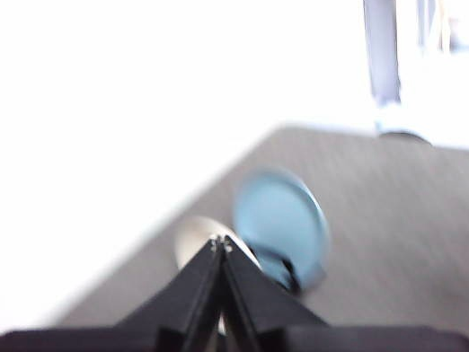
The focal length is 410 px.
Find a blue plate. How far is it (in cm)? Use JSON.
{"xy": [278, 215], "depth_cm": 75.4}
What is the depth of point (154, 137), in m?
0.952
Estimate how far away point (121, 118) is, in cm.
87.2
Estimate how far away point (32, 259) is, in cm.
80.9
